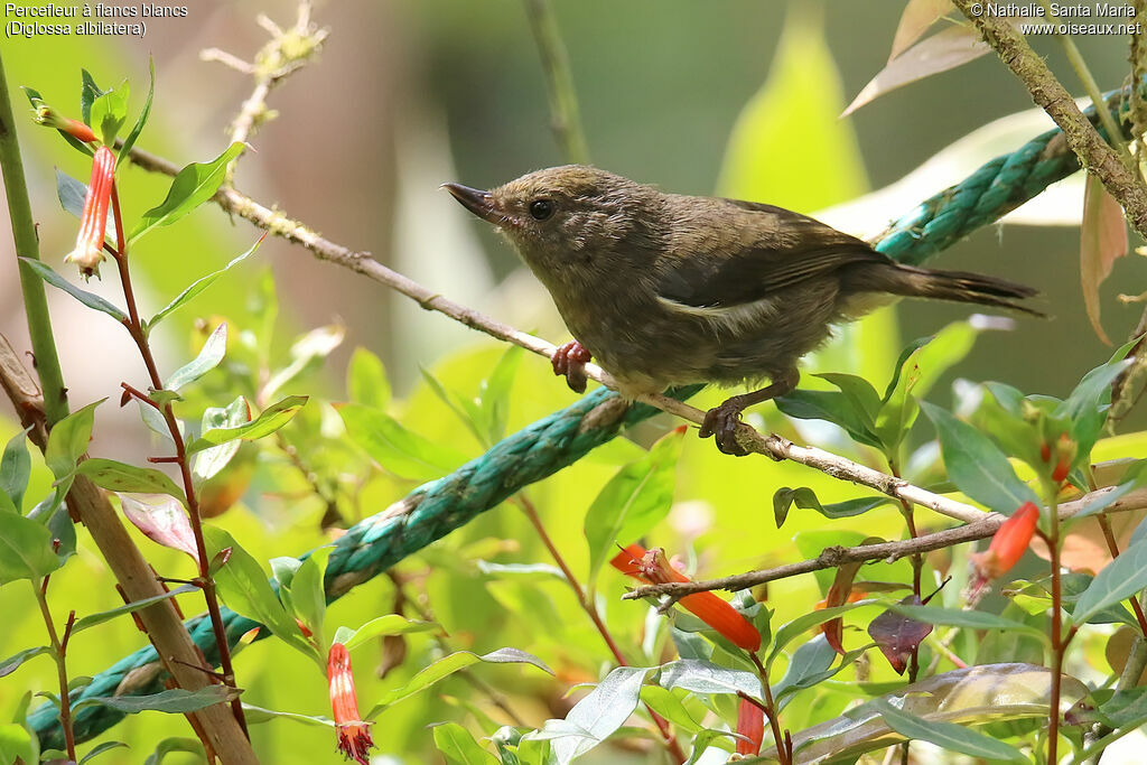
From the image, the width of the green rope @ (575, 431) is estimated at 0.9cm.
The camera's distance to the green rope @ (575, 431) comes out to 31.5cm.
